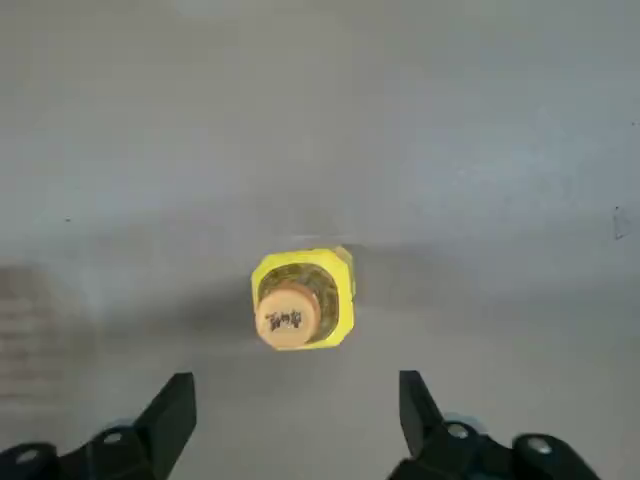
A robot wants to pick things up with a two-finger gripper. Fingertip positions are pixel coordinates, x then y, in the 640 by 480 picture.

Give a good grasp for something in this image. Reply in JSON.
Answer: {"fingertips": [[254, 261], [340, 349]]}

